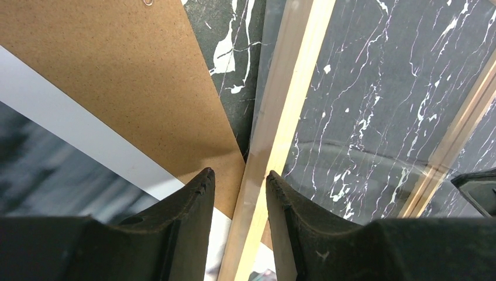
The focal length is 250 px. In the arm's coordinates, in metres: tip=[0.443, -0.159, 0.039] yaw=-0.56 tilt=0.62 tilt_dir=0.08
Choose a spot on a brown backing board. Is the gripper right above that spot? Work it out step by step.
Brown backing board: at (112, 49)
Where the gripper would land: (225, 158)
Error right in the image ~ -0.051 m
Error up in the image ~ 0.072 m
Image right, in the arm's axes = (cos(yaw), sin(yaw)) = (cos(-0.56), sin(-0.56)) = (0.847, -0.531)
Image up, in the arm's axes = (-sin(yaw), cos(yaw)) = (0.531, 0.847)
Move = error right * image right + error up * image up = -0.051 * (0.847, -0.531) + 0.072 * (0.531, 0.847) = (-0.005, 0.088) m
Target = tip + move = (0.443, -0.159) + (-0.005, 0.088) = (0.438, -0.071) m
Length of the move = sqrt((-0.005)**2 + 0.088**2) = 0.088 m
Lined up (within 0.02 m)? 0.088 >= 0.02, so no
